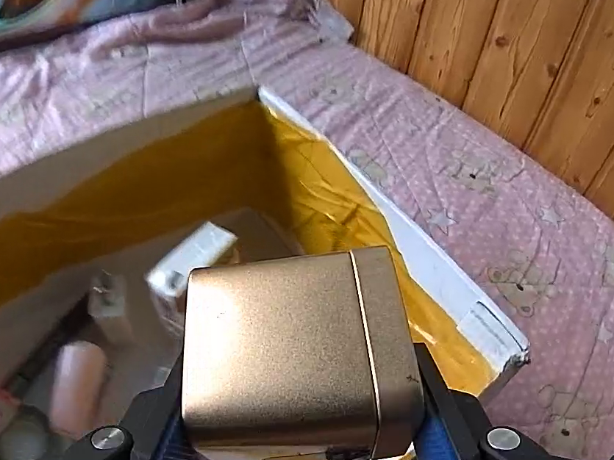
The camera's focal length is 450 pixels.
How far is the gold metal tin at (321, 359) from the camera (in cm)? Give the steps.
Actual size ≈ 5.1 cm
Endpoints: (181, 377), (415, 348)
Apparent size = √((415 - 181)² + (377 - 348)²) = 236 px
Distance = focal length × actual size / apparent size = 450 × 5.1 / 236 = 9.7 cm
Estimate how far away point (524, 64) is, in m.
0.425
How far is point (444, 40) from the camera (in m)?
0.488
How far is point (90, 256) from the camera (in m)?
0.291
